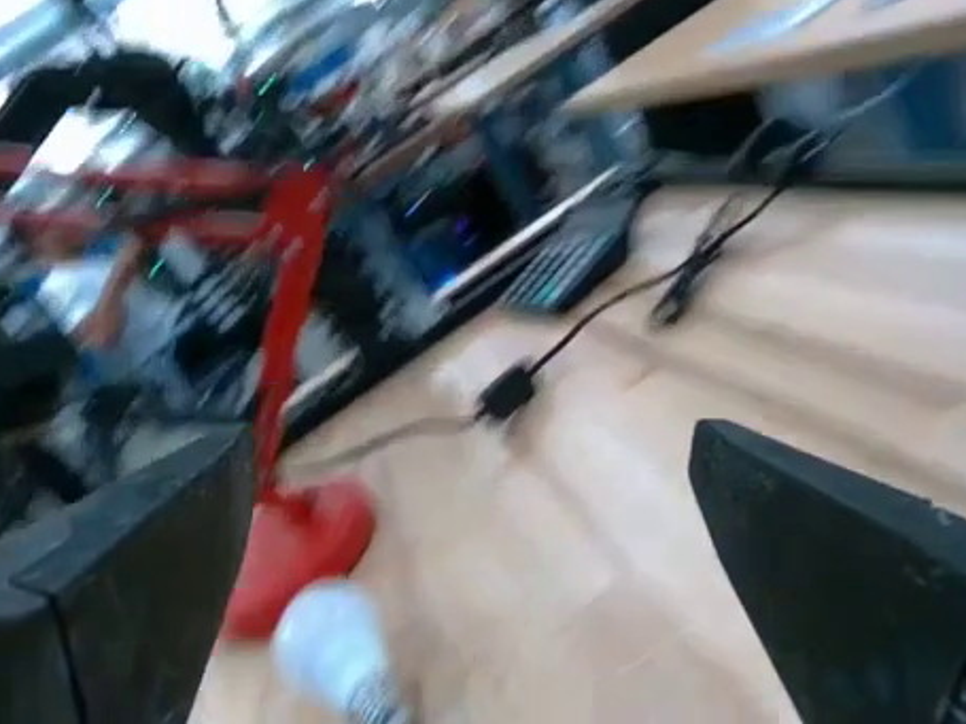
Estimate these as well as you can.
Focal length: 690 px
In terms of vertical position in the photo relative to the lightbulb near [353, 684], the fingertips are further up.
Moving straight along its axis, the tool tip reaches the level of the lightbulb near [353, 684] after 15 cm.
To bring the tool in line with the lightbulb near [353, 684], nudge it left.
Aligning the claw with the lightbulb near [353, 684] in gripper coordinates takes 4 cm left and 21 cm down.
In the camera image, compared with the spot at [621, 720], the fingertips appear higher.
